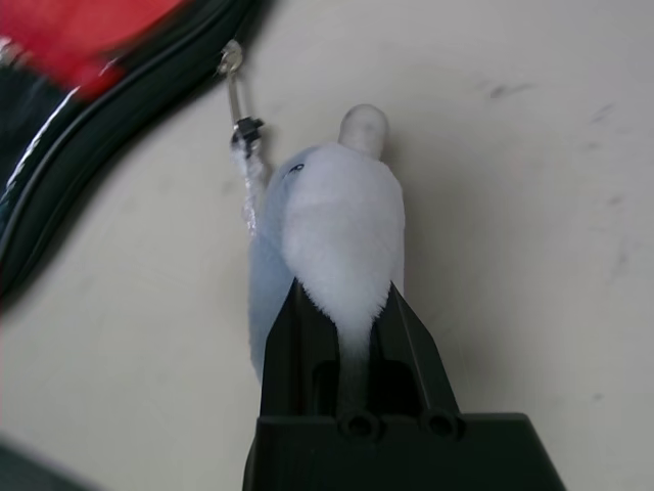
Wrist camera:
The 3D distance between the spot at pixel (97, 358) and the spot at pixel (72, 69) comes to 0.130 m.
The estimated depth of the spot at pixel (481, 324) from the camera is 0.197 m.
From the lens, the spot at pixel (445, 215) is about 0.191 m away.
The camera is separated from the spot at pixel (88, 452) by 0.191 m.
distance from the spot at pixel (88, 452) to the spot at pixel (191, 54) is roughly 0.191 m
